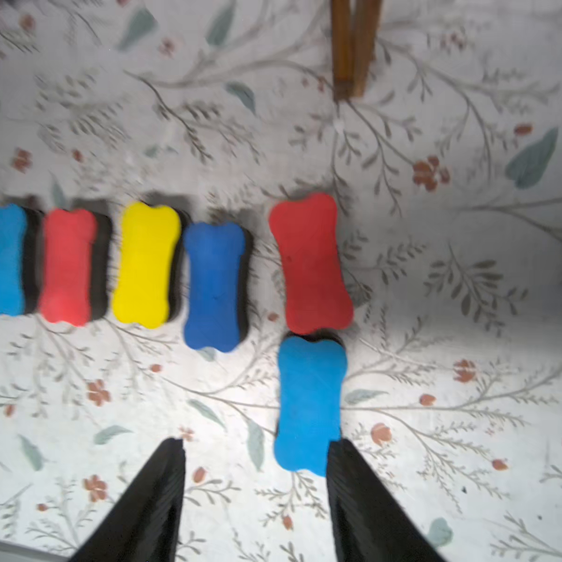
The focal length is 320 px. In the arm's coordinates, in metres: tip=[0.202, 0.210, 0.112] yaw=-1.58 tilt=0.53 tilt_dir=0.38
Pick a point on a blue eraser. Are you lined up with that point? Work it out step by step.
Blue eraser: at (311, 361)
Spot straight below the gripper: (292, 376)
Offset right in the picture ≈ 0.010 m
Offset up in the picture ≈ 0.008 m
Picture right, in the arm's axes = (cos(yaw), sin(yaw)) = (cos(-1.58), sin(-1.58)) = (-0.009, -1.000)
Picture up, in the arm's axes = (-sin(yaw), cos(yaw)) = (1.000, -0.009)
Move = offset right × picture right + offset up × picture up = 0.010 × (-0.009, -1.000) + 0.008 × (1.000, -0.009) = (0.008, -0.010) m
Target = tip + move = (0.202, 0.210) + (0.008, -0.010) = (0.210, 0.200) m
Distance to move = √(0.008² + (-0.010)²) = 0.013 m
Lined up (within 0.02 m)? 0.013 < 0.02, so yes
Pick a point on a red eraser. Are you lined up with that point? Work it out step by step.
Red eraser: at (302, 221)
Spot straight below the gripper: (292, 376)
Offset right in the picture ≈ 0.005 m
Offset up in the picture ≈ 0.080 m
Picture right, in the arm's axes = (cos(yaw), sin(yaw)) = (cos(-1.58), sin(-1.58)) = (-0.009, -1.000)
Picture up, in the arm's axes = (-sin(yaw), cos(yaw)) = (1.000, -0.009)
Move = offset right × picture right + offset up × picture up = 0.005 × (-0.009, -1.000) + 0.080 × (1.000, -0.009) = (0.080, -0.006) m
Target = tip + move = (0.202, 0.210) + (0.080, -0.006) = (0.282, 0.204) m
Distance to move = √(0.080² + (-0.006)²) = 0.080 m
Lined up (within 0.02 m)? 0.080 ≥ 0.02, so no
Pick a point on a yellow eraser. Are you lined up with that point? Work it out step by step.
Yellow eraser: at (152, 225)
Spot straight below the gripper: (292, 376)
Offset right in the picture ≈ -0.086 m
Offset up in the picture ≈ 0.081 m
Picture right, in the arm's axes = (cos(yaw), sin(yaw)) = (cos(-1.58), sin(-1.58)) = (-0.009, -1.000)
Picture up, in the arm's axes = (-sin(yaw), cos(yaw)) = (1.000, -0.009)
Move = offset right × picture right + offset up × picture up = -0.086 × (-0.009, -1.000) + 0.081 × (1.000, -0.009) = (0.082, 0.085) m
Target = tip + move = (0.202, 0.210) + (0.082, 0.085) = (0.284, 0.295) m
Distance to move = √(0.082² + 0.085²) = 0.118 m
Lined up (within 0.02 m)? 0.118 ≥ 0.02, so no
